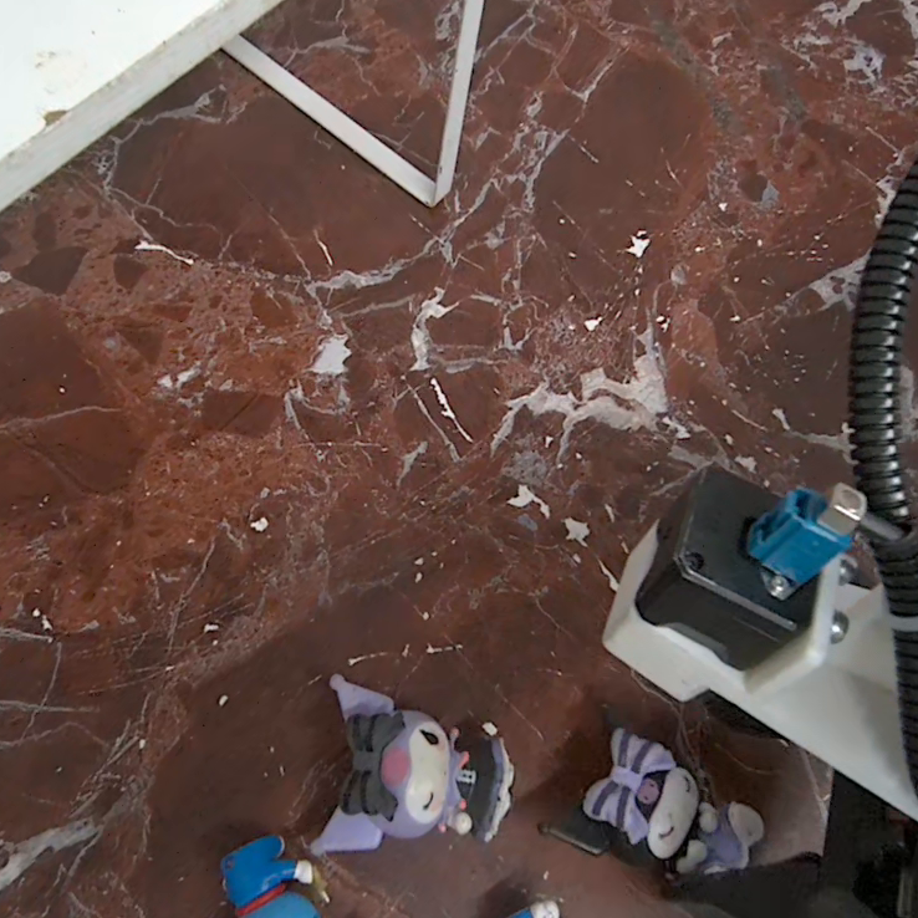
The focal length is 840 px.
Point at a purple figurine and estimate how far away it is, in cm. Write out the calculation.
Position in the image: (429, 775)
Edges: (352, 766), (513, 785)
Size in the image = √((513 − 352)² + (785 − 766)²) = 162 px
Actual size ≈ 5.3 cm
Depth = focal length × actual size ÷ size in the image = 840 × 5.3 ÷ 162 = 27.5 cm
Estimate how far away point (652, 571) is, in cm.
19.5
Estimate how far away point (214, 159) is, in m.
0.404
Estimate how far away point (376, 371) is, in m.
0.364
